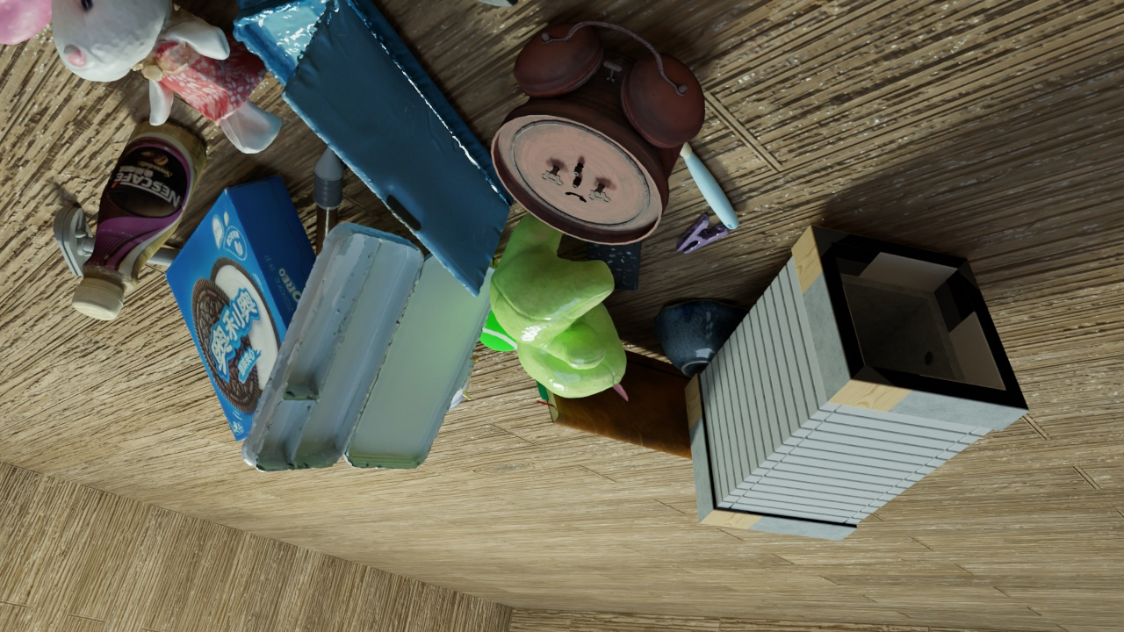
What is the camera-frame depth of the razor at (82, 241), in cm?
84.1
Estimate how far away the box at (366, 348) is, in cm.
66.5
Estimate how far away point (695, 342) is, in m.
0.780
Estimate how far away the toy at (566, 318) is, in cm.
71.0
